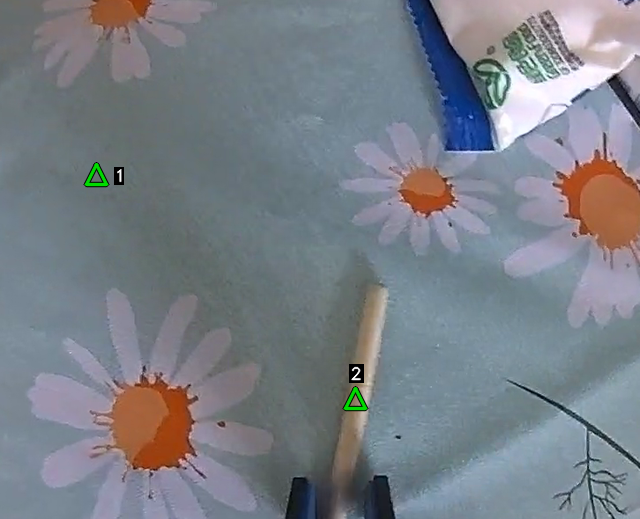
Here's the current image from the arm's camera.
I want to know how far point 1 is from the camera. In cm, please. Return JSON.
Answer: {"result_cm": 14.4}
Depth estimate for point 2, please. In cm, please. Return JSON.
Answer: {"result_cm": 12.7}
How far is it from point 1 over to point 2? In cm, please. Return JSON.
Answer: {"result_cm": 9.4}
